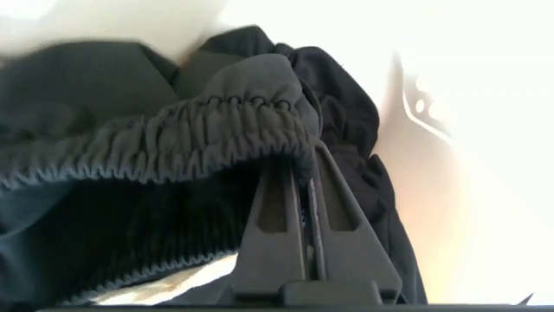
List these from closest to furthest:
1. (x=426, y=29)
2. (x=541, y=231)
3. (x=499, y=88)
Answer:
(x=541, y=231), (x=499, y=88), (x=426, y=29)

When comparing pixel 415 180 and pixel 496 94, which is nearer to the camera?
pixel 496 94

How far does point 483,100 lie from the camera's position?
32.1 centimetres

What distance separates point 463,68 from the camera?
0.334 meters

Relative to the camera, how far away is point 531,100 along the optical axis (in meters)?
0.272

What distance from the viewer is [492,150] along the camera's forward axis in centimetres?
31.2

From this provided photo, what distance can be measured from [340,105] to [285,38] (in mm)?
127

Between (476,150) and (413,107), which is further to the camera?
(413,107)

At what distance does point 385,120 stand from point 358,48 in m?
0.118

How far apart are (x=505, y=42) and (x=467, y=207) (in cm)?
17.4

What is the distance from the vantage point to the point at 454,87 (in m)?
0.355

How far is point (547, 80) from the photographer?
0.254m

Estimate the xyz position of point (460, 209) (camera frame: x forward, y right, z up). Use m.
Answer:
(0.317, 0.212, -0.060)

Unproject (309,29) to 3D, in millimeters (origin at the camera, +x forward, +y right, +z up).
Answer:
(410, 52, 186)

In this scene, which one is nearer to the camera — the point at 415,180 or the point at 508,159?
the point at 508,159

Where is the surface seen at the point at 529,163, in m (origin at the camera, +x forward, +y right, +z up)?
(0.277, 0.255, -0.007)

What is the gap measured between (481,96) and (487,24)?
0.262 feet

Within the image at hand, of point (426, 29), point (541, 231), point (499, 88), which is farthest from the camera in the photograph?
point (426, 29)

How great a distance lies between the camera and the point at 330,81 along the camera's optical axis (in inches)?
16.17

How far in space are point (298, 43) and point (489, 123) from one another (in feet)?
0.873

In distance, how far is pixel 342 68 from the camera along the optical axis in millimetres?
415

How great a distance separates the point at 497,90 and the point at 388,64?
15.4 centimetres

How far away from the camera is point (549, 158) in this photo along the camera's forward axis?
0.859 ft
